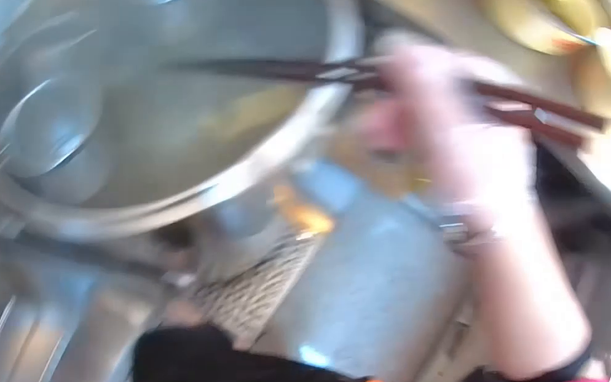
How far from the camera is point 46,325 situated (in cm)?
51.7

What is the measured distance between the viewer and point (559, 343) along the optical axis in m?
0.21

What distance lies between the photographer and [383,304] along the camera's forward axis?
3.972 ft

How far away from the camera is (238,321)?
1104mm

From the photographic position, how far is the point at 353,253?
1312 millimetres

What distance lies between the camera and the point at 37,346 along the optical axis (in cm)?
50.1

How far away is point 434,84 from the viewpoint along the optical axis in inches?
6.87
